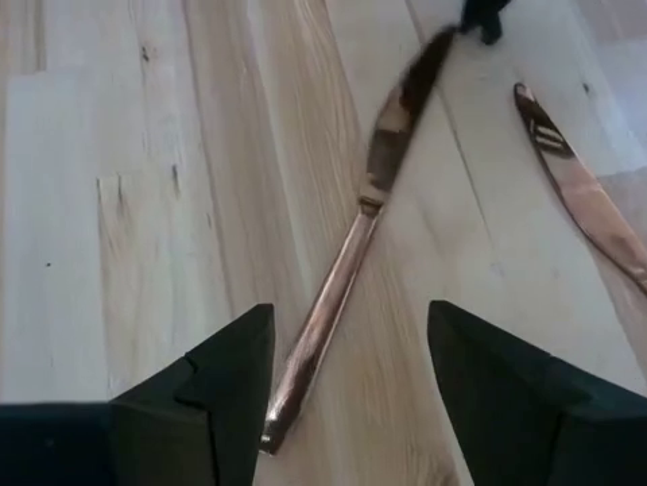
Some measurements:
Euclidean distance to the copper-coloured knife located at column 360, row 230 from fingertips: 0.096 m
